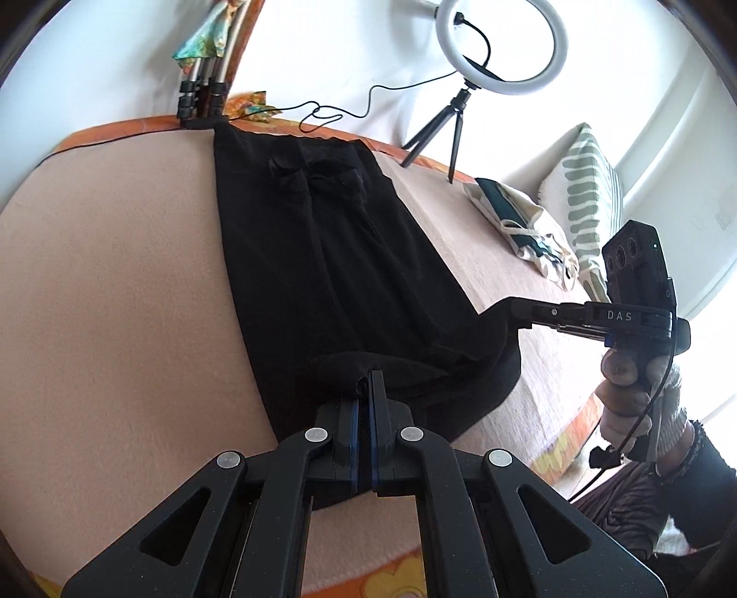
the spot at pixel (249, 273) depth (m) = 0.195
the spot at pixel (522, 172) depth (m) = 0.749
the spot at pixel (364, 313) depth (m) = 0.217
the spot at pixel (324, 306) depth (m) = 0.205
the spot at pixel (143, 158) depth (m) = 0.236
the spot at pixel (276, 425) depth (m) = 0.145
